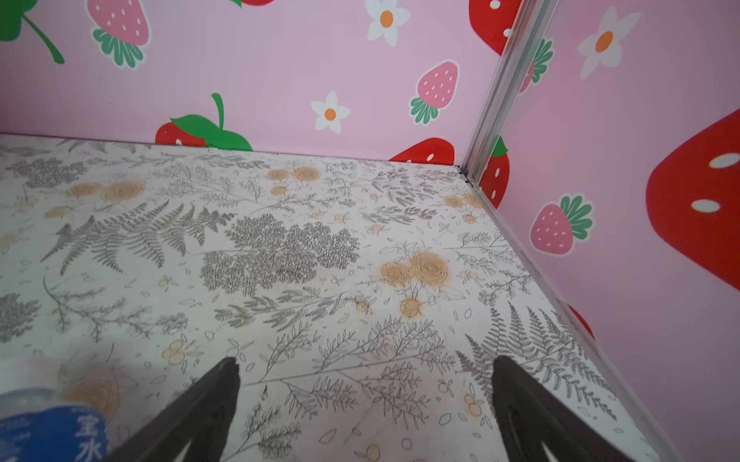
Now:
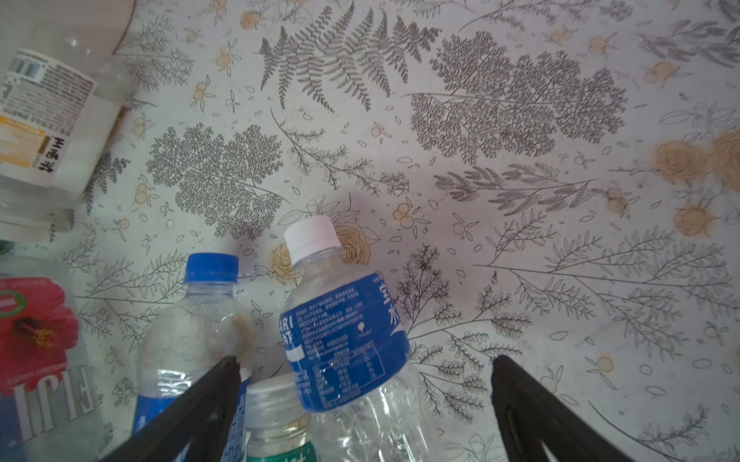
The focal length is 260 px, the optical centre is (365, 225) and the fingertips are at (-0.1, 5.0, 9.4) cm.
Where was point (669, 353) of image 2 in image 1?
[420, 418]
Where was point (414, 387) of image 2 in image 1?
out of view
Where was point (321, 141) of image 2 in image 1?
[96, 298]
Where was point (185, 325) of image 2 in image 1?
out of view
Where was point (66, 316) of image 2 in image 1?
out of view
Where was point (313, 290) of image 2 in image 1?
out of view
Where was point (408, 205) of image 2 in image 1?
[182, 340]
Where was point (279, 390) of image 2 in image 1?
out of view
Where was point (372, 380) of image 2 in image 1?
out of view
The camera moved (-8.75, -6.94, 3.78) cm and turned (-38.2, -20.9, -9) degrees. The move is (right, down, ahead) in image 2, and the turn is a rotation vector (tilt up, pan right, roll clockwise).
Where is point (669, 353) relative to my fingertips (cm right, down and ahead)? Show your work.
Match in image 1: (420, 418)
Lens distortion: small
Without the rotation = (420, 418) rotated by (38.2, 20.9, 9) degrees = (492, 238)
Shift in x = 492 - 669 = -177 px
Pixels from centre = 492 - 365 = 127 px
Depth = (focal length × move right - pixels from centre × move ahead) / shift = (260 × (-8.75) - 127 × 3.78) / (-177) = (-2275 - 480.06) / (-177) = -2755.06 / (-177) = 15.6 cm
Right of the camera ≈ 18.3 cm
Down from the camera ≈ 7.2 cm
Offset = (right, down, depth) - fingertips = (18.3, 7.2, 15.6) - (-0.1, 5.0, 9.4) = (18.4, 2.2, 6.2) cm
Between the fingers? no
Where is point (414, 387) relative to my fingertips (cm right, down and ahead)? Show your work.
Match in image 1: out of view, so can't triangulate
Estimated depth ≈ 17.0 cm
Right of the camera ≈ 3.2 cm
Down from the camera ≈ 10.0 cm
Offset = (right, down, depth) - fingertips = (3.2, 10.0, 17.0) - (-0.1, 5.0, 9.4) = (3.3, 5.0, 7.6) cm
Between the fingers? no
